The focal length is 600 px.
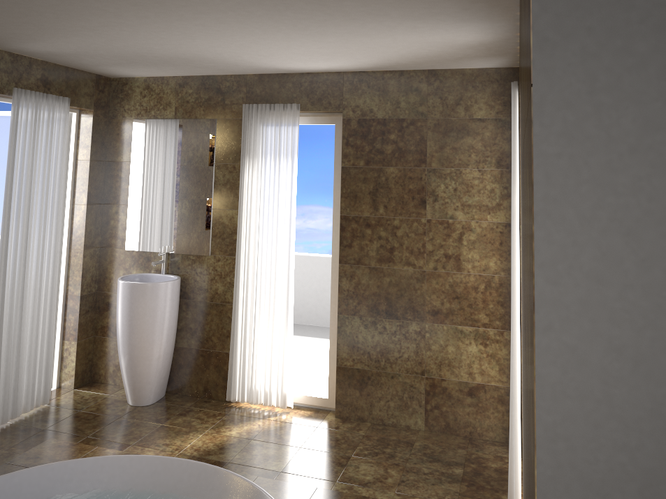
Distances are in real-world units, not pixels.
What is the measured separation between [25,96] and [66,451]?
2274 millimetres

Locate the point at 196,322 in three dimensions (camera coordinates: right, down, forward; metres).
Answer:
(-1.06, 0.55, 4.94)

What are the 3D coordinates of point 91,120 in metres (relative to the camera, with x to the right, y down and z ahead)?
(-1.97, -1.04, 4.83)

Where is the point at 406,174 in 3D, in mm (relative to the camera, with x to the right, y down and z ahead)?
(527, -530, 4334)

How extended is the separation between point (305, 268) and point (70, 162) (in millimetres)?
3219

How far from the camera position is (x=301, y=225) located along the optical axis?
19.5m

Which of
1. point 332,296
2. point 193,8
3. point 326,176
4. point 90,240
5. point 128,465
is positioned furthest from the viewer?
point 326,176

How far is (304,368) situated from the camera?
19.2 ft

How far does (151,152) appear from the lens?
4.92 metres

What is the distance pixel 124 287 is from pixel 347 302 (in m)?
1.64

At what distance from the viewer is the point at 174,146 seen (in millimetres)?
4855

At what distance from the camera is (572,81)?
0.46 meters

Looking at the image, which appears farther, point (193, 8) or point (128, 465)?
point (128, 465)

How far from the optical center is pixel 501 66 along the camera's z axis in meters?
4.03

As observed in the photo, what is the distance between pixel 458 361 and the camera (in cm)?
438

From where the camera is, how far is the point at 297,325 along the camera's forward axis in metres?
7.40

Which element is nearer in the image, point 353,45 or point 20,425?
point 353,45

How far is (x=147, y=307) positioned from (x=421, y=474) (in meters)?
2.16

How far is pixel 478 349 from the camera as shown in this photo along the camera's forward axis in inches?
170

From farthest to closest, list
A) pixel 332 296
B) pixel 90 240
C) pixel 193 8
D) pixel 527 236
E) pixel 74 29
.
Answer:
pixel 90 240 > pixel 332 296 > pixel 74 29 > pixel 193 8 > pixel 527 236

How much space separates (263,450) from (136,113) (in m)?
2.75

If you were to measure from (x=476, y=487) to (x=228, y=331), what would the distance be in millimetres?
2062

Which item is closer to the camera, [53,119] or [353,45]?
[353,45]
